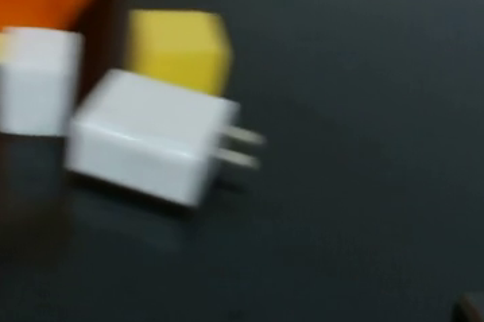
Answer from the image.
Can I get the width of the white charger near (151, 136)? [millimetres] 48 mm or so.
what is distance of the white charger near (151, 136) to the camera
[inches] Roughly 12.3 in from the viewpoint.
